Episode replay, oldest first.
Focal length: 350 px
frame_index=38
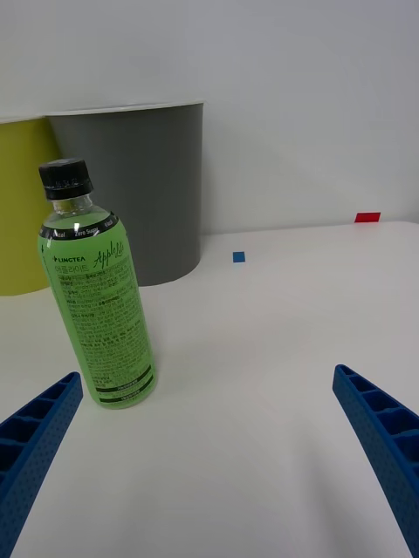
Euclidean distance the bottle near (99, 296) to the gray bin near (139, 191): 8in
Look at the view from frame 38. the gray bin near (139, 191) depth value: 16in
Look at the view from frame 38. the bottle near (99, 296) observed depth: 10in
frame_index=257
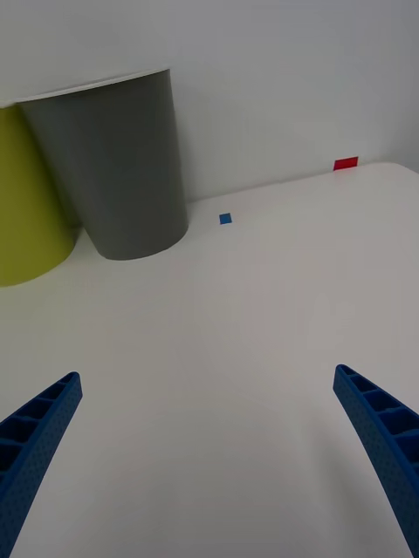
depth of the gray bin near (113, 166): 17in
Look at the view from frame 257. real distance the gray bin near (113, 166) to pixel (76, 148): 2in
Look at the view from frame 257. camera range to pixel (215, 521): 8in
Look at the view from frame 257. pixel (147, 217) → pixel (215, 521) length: 15in
